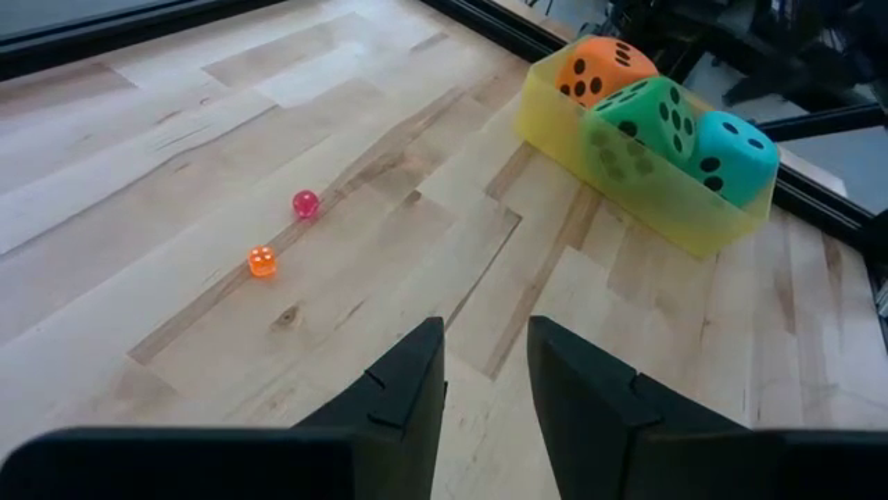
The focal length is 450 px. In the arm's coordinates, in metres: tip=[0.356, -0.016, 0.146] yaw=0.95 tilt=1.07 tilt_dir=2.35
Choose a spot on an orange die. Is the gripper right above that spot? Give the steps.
Orange die: at (264, 263)
Spot straight below the gripper: (372, 487)
Gap right in the picture ≈ -0.083 m
Gap up in the picture ≈ 0.120 m
Picture right, in the arm's axes = (cos(yaw), sin(yaw)) = (cos(0.95), sin(0.95)) = (0.582, 0.813)
Picture up, in the arm's axes = (-sin(yaw), cos(yaw)) = (-0.813, 0.582)
Move = gap right · picture right + gap up · picture up = -0.083 · (0.582, 0.813) + 0.120 · (-0.813, 0.582) = (-0.146, 0.002) m
New position = tip + move = (0.356, -0.016) + (-0.146, 0.002) = (0.210, -0.014) m
Length of the move = √((-0.146)² + 0.002²) = 0.146 m
Lined up (within 0.02 m)? 0.146 ≥ 0.02, so no
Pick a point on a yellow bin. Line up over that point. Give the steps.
Yellow bin: at (670, 202)
Spot straight below the gripper: (372, 487)
Gap right in the picture ≈ 0.237 m
Gap up in the picture ≈ 0.242 m
Picture right, in the arm's axes = (cos(yaw), sin(yaw)) = (cos(0.95), sin(0.95)) = (0.582, 0.813)
Picture up, in the arm's axes = (-sin(yaw), cos(yaw)) = (-0.813, 0.582)
Move = gap right · picture right + gap up · picture up = 0.237 · (0.582, 0.813) + 0.242 · (-0.813, 0.582) = (-0.059, 0.334) m
New position = tip + move = (0.356, -0.016) + (-0.059, 0.334) = (0.297, 0.318) m
Length of the move = √((-0.059)² + 0.334²) = 0.339 m
Lined up before moving (within 0.02 m)? 0.339 ≥ 0.02, so no
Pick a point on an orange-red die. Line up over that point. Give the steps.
Orange-red die: at (608, 64)
Spot straight below the gripper: (372, 487)
Gap right in the picture ≈ 0.183 m
Gap up in the picture ≈ 0.385 m
Picture right, in the arm's axes = (cos(yaw), sin(yaw)) = (cos(0.95), sin(0.95)) = (0.582, 0.813)
Picture up, in the arm's axes = (-sin(yaw), cos(yaw)) = (-0.813, 0.582)
Move = gap right · picture right + gap up · picture up = 0.183 · (0.582, 0.813) + 0.385 · (-0.813, 0.582) = (-0.206, 0.373) m
New position = tip + move = (0.356, -0.016) + (-0.206, 0.373) = (0.150, 0.357) m
Length of the move = √((-0.206)² + 0.373²) = 0.426 m
Lined up before moving (within 0.02 m)? 0.426 ≥ 0.02, so no
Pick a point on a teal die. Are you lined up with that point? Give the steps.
Teal die: at (736, 160)
Spot straight below the gripper: (372, 487)
Gap right in the picture ≈ 0.291 m
Gap up in the picture ≈ 0.276 m
Picture right, in the arm's axes = (cos(yaw), sin(yaw)) = (cos(0.95), sin(0.95)) = (0.582, 0.813)
Picture up, in the arm's axes = (-sin(yaw), cos(yaw)) = (-0.813, 0.582)
Move = gap right · picture right + gap up · picture up = 0.291 · (0.582, 0.813) + 0.276 · (-0.813, 0.582) = (-0.055, 0.397) m
New position = tip + move = (0.356, -0.016) + (-0.055, 0.397) = (0.301, 0.381) m
Length of the move = √((-0.055)² + 0.397²) = 0.401 m
Lined up (within 0.02 m)? 0.401 ≥ 0.02, so no
